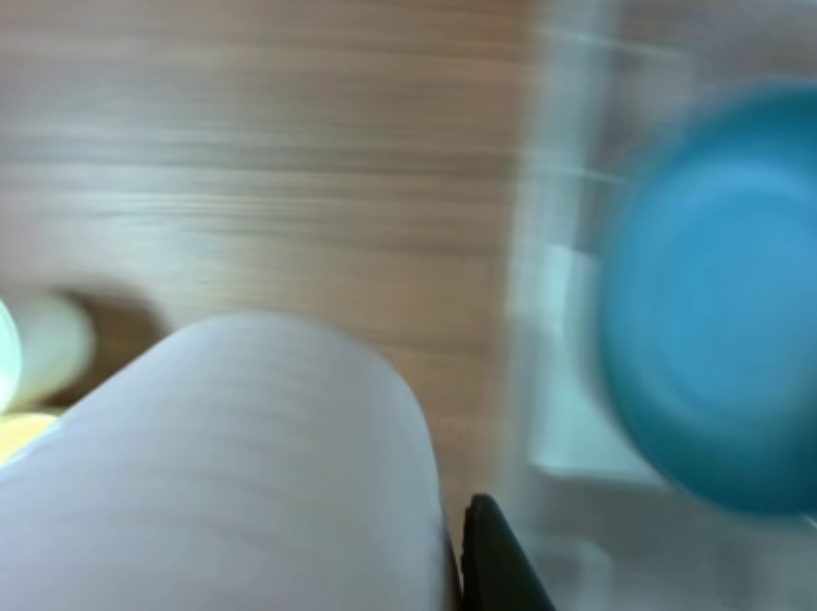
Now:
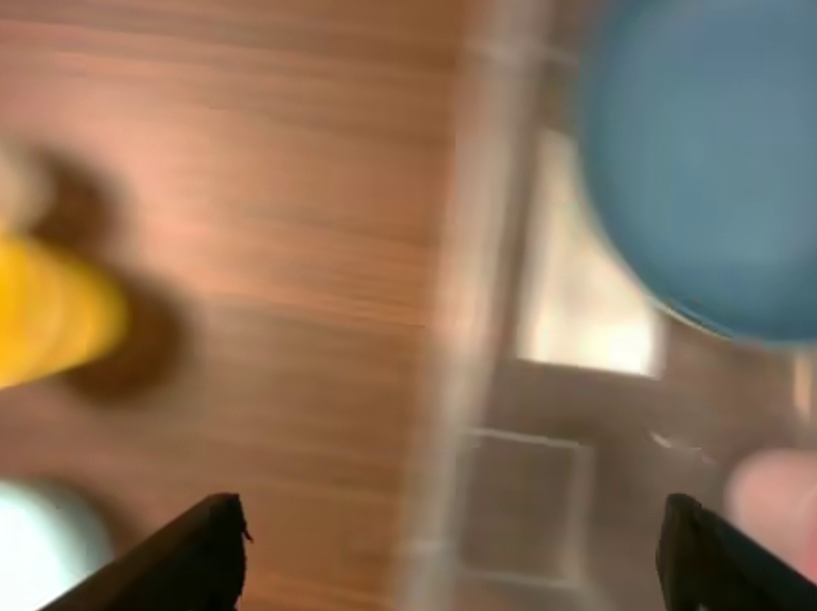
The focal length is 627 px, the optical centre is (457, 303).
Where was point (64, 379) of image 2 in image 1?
hidden
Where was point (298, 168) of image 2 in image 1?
[335, 289]
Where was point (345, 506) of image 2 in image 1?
out of view
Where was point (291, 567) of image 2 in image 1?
out of view
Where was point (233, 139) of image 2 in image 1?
[265, 266]
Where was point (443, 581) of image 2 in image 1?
out of view
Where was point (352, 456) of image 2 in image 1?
hidden
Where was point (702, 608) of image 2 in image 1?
on the gripper
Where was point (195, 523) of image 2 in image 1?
on the gripper
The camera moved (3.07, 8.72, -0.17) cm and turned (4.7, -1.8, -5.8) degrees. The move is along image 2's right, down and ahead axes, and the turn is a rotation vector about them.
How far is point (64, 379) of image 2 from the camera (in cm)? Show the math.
In image 1: hidden, so can't triangulate
Estimated depth ≈ 32.9 cm
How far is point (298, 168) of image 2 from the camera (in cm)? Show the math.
In image 1: (335, 289)
Lens distortion: small
Corrected for the turn = (335, 289) rotated by (-4.7, 1.8, 5.8) degrees = (355, 329)
Disparity in y = 329 − 168 = 161 px
Pixels from centre = 329 − 303 = 26 px
Depth = (focal length × move down − pixels from centre × move ahead) ÷ disparity = (627 × 8.72 − 26 × (-0.17)) ÷ 161 = (5467.44 − (-4.42)) ÷ 161 = 5471.86 ÷ 161 = 34.0 cm
